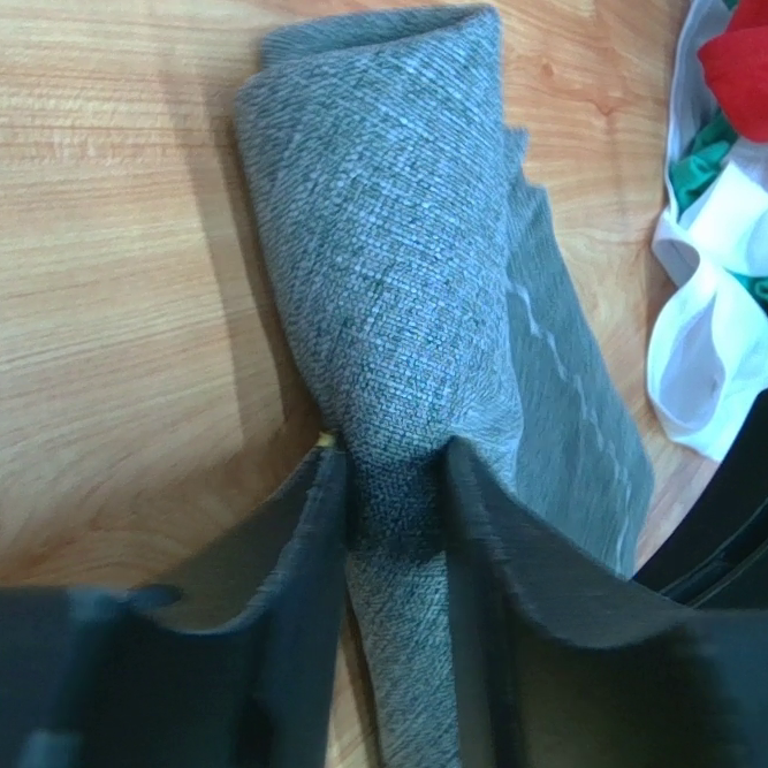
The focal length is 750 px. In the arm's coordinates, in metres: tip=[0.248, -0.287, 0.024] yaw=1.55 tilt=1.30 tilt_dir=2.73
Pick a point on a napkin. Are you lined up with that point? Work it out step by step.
Napkin: pixel (397, 203)
Spot straight below the gripper: (327, 463)
Offset right in the image ≈ -0.019 m (measured in the arm's xy plane; from this camera angle, the point appears right of the landing spot)
Offset up in the image ≈ 0.044 m
Image right, in the arm's axes = (cos(yaw), sin(yaw)) = (cos(1.55), sin(1.55)) = (0.021, 1.000)
Image up, in the arm's axes = (-sin(yaw), cos(yaw)) = (-1.000, 0.021)
Move = offset right × image right + offset up × image up = -0.019 × (0.021, 1.000) + 0.044 × (-1.000, 0.021) = (-0.044, -0.018) m
New position = tip + move = (0.248, -0.287) + (-0.044, -0.018) = (0.204, -0.305) m
Distance to move = √((-0.044)² + (-0.018)²) = 0.048 m
Lined up (within 0.02 m)? 0.048 ≥ 0.02, so no
